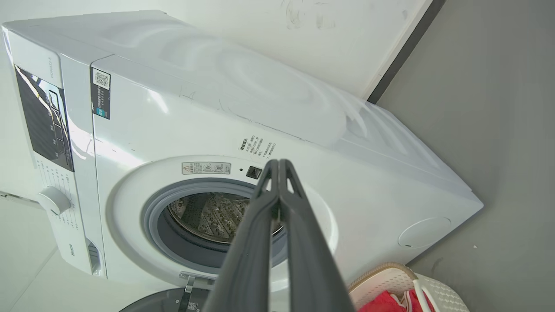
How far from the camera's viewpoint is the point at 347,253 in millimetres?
491

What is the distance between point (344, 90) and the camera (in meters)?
0.902

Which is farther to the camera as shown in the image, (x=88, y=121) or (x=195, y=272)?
(x=195, y=272)

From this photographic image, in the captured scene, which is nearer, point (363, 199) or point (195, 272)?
point (363, 199)

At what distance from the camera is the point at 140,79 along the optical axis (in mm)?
267

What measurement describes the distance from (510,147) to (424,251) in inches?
11.62

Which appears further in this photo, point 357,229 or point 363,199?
point 357,229

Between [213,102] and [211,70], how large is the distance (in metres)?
0.127

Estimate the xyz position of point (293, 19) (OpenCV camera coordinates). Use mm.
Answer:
(61, -483, 759)

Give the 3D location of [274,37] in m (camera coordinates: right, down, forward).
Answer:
(-0.009, -0.438, 0.795)

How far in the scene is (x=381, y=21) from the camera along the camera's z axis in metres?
0.746

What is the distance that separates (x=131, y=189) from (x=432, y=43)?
973 millimetres

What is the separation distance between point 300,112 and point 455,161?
43.9 cm

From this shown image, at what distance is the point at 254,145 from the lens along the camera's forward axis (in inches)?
12.54

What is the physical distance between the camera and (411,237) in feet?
1.521

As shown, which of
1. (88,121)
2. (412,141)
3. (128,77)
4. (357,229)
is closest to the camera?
(128,77)

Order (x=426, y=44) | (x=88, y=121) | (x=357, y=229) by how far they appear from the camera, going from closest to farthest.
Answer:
(x=88, y=121) → (x=357, y=229) → (x=426, y=44)

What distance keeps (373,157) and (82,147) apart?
1.556 ft

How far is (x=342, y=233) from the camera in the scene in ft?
1.466

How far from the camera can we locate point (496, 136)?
0.454 m

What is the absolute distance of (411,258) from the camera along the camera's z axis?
51.8cm

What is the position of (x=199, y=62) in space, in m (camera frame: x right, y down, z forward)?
(-0.145, -0.173, 0.400)

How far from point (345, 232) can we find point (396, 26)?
0.748m
